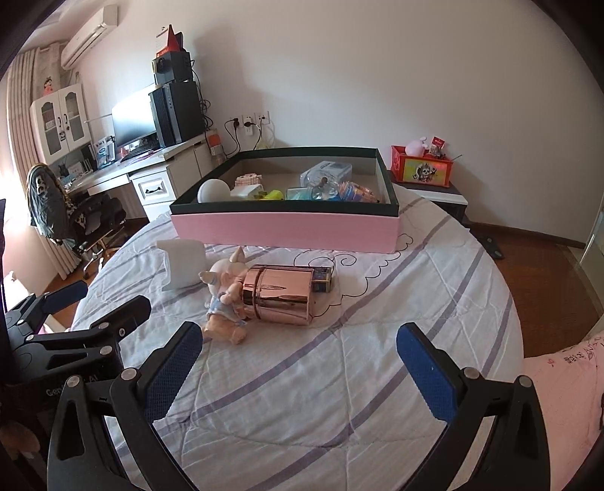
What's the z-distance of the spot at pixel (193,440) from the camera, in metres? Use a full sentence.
The camera sees the spot at pixel (193,440) at a depth of 0.111 m.

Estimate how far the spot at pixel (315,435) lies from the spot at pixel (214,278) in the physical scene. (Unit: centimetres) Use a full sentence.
The real-world distance between the spot at pixel (214,278) and the spot at pixel (315,435) is approximately 14.0 cm.

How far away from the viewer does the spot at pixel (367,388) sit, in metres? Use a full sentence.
Relative to the camera, the spot at pixel (367,388) sits at a depth of 0.137 m.

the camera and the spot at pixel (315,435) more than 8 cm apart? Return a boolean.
True

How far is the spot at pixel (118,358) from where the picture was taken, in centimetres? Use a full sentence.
Along the camera's viewing axis, the spot at pixel (118,358) is 8.0 cm out.

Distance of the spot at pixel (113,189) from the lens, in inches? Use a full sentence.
The spot at pixel (113,189) sits 64.2 in from the camera.

